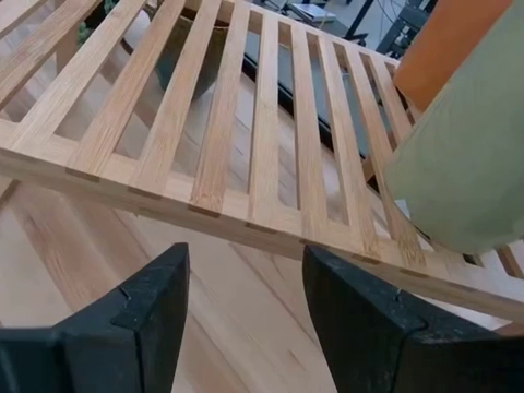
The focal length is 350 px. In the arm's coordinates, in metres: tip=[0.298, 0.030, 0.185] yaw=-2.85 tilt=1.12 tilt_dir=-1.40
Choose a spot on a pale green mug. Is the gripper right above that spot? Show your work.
Pale green mug: pixel (483, 153)
Going straight down, the gripper lands at: (219, 306)
Offset right in the picture ~ 0.113 m
Offset up in the picture ~ 0.065 m
Picture right, in the arm's axes = (cos(yaw), sin(yaw)) = (cos(-2.85), sin(-2.85)) = (-0.958, -0.287)
Picture up, in the arm's axes = (-sin(yaw), cos(yaw)) = (0.287, -0.958)
Move = offset right * picture right + offset up * picture up = 0.113 * (-0.958, -0.287) + 0.065 * (0.287, -0.958) = (-0.090, -0.095) m
Goal = tip + move = (0.298, 0.030) + (-0.090, -0.095) = (0.208, -0.065) m
Distance to move = sqrt((-0.090)**2 + (-0.095)**2) = 0.131 m
Lined up (within 0.02 m)? 0.131 >= 0.02, so no
